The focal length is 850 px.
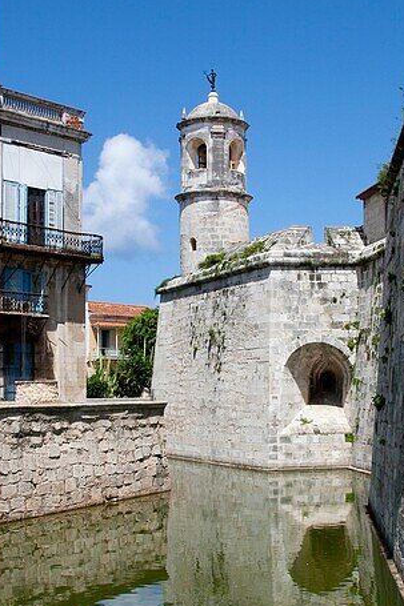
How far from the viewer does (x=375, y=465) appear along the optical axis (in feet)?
41.2

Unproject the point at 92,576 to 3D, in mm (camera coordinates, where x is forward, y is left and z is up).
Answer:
(9093, 1169, -2943)

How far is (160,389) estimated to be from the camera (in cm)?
2286

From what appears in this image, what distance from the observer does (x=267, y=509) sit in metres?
12.8

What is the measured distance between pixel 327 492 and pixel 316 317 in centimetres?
440

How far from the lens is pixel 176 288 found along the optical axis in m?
22.0

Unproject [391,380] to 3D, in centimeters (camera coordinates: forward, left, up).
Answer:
(1136, -257, -105)

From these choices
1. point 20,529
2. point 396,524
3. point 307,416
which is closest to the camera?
point 396,524

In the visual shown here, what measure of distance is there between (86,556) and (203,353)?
1058cm

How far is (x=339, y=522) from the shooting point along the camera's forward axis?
1152 cm

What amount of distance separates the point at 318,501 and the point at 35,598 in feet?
20.3

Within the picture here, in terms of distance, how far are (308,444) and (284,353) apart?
6.28 ft

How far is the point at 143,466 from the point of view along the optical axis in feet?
45.9

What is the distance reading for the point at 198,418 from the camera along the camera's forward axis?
20248mm

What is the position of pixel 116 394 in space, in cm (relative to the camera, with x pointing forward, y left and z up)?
(3277, 323, -356)

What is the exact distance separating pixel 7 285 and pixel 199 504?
351 inches

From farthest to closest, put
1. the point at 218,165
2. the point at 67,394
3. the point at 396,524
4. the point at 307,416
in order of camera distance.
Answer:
the point at 218,165 > the point at 67,394 > the point at 307,416 > the point at 396,524

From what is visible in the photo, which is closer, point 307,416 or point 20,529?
point 20,529

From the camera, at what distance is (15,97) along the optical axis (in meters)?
21.1

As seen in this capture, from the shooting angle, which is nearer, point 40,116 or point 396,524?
point 396,524

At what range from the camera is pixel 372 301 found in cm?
1620

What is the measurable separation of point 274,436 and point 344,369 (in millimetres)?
2054

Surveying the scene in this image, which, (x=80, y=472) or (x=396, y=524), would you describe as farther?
(x=80, y=472)
